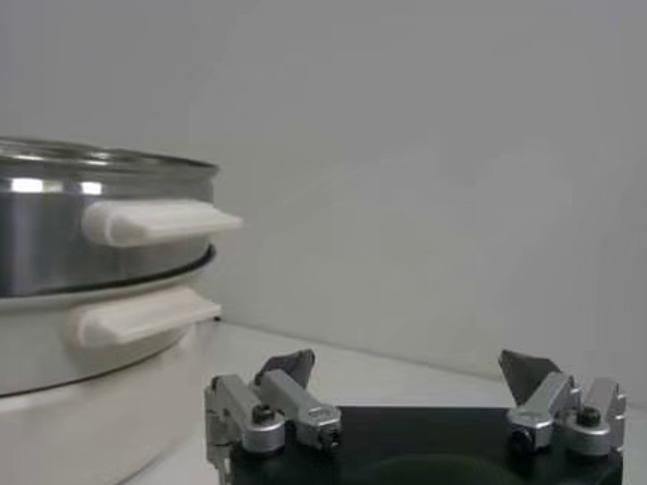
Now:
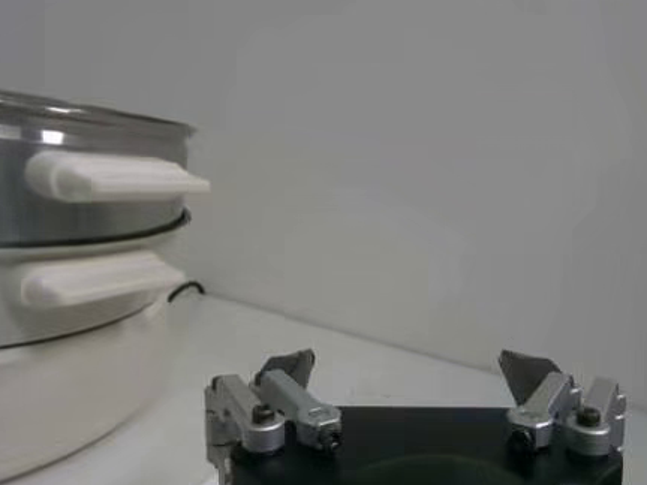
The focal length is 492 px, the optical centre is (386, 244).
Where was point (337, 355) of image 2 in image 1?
[355, 371]
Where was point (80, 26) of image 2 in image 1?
[88, 66]
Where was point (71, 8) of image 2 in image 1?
[79, 49]
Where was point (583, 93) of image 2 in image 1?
[578, 112]
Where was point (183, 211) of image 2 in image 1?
[209, 247]
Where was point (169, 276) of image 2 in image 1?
[208, 309]
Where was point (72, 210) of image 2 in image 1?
[118, 254]
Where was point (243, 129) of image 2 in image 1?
[252, 158]
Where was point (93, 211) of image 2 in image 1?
[136, 253]
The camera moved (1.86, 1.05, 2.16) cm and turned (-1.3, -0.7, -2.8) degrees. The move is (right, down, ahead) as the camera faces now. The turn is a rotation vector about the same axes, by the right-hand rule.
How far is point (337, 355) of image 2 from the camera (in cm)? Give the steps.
Match in image 1: (355, 371)
Lens distortion: small
Corrected for the turn = (355, 371) rotated by (1.3, 0.7, 2.8) degrees = (355, 358)
Parallax in x = 355 − 337 = 18 px
Pixels from centre = 355 − 386 = -31 px
Depth = (focal length × move right − pixels from centre × move ahead) / parallax = (492 × 1.86 − (-31) × 2.16) / 18 = (915.12 − (-66.96)) / 18 = 982.08 / 18 = 54.6 cm
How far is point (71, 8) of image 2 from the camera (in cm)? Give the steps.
Match in image 1: (79, 49)
Lens distortion: small
Corrected for the turn = (79, 49) rotated by (1.3, 0.7, 2.8) degrees = (95, 23)
Parallax in x = 95 − 71 = 24 px
Pixels from centre = 95 − 386 = -291 px
Depth = (focal length × move right − pixels from centre × move ahead) / parallax = (492 × 1.86 − (-291) × 2.16) / 24 = (915.12 − (-628.56)) / 24 = 1543.68 / 24 = 64.3 cm
